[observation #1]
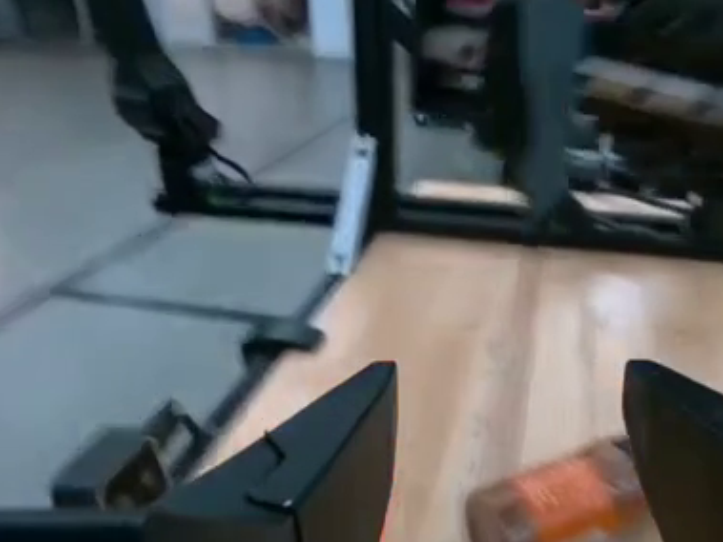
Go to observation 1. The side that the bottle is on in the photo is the right.
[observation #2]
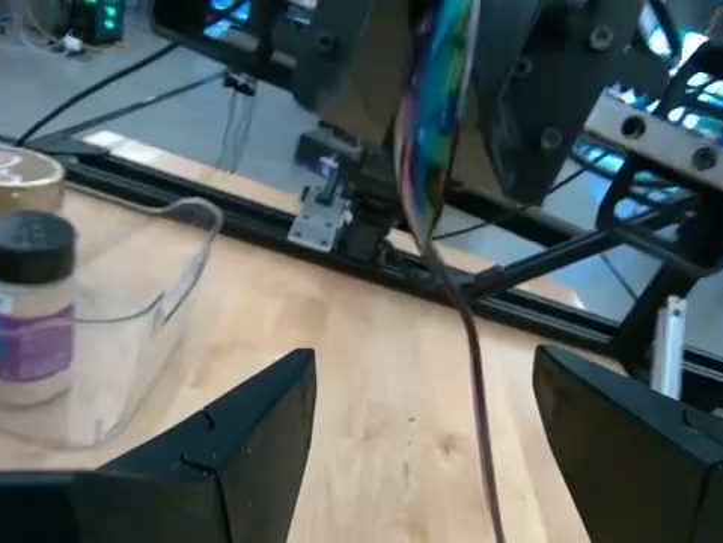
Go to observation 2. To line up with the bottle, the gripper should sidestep left.
